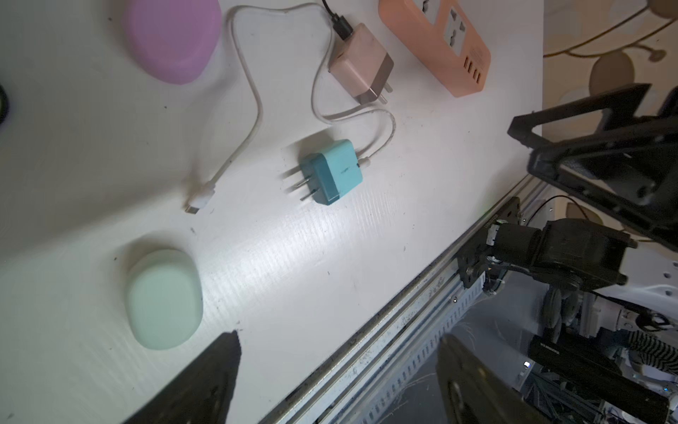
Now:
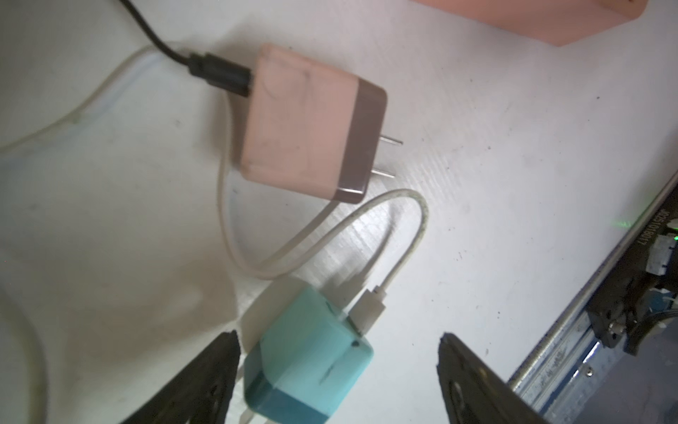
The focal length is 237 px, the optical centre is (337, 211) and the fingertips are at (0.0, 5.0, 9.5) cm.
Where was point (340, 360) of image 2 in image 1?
[351, 168]
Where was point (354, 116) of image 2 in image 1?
[382, 64]
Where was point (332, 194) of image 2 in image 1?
[367, 89]
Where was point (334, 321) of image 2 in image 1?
[352, 150]
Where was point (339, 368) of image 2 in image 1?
[350, 172]
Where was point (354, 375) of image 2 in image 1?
[354, 182]
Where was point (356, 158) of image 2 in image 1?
[378, 80]
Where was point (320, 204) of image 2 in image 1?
[352, 104]
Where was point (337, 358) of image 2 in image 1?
[350, 166]
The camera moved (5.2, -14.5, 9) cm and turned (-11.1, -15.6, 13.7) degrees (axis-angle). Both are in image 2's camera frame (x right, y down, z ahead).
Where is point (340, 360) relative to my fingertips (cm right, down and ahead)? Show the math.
Match in image 1: (351, 168)
Lens distortion: small
Corrected for the turn = (351, 168) rotated by (11.1, 15.6, -13.7) degrees = (403, 104)
Disparity in y = 104 − 360 = -256 px
Pixels from centre = 104 − 211 = -107 px
Depth = (focal length × move down − pixels from centre × move ahead) / disparity = (237 × (-14.5) − (-107) × 9) / (-256) = (-3436.5 − (-963)) / (-256) = -2473.5 / (-256) = 9.7 cm
Right of the camera ≈ 0.1 cm
Down from the camera ≈ 5.7 cm
Offset = (right, down, depth) − fingertips = (0.1, 5.7, 9.7) − (0.0, 5.0, 9.5) = (0.1, 0.7, 0.2) cm
Between the fingers? yes
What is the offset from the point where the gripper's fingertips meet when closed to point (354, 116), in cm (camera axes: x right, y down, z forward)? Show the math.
Match in image 1: (382, 64)
Lens distortion: small, but non-square pixels can throw off triangulation
Depth by eye ≈ 8.3 cm
Right of the camera ≈ 0.6 cm
Down from the camera ≈ -3.1 cm
Offset = (right, down, depth) − fingertips = (0.6, -3.1, 8.3) − (0.0, 5.0, 9.5) = (0.6, -8.1, -1.2) cm
Between the fingers? no
